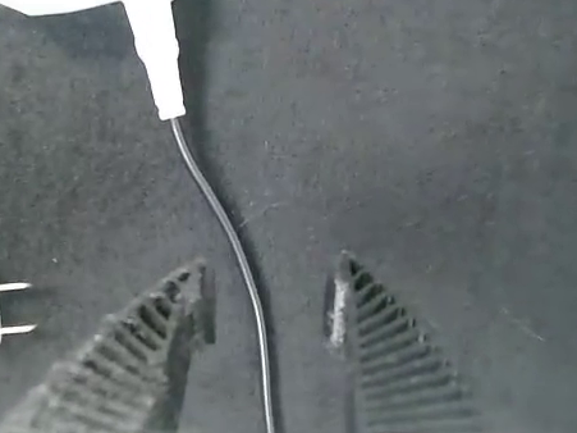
In camera coordinates, point <124, 217> has a depth of 6.9 inches.
Point <63, 1> and point <259, 173> sit about 2.9 inches from each other.
Along the camera's viewing axis, point <541, 132> is 7.0 inches out.
The estimated distance from point <99, 392> to point <124, 217> is 3.6 inches.
Between point <63, 1> and point <99, 392>, the one more in the foreground is point <99, 392>.
The camera sees point <259, 173> at a depth of 6.9 inches.
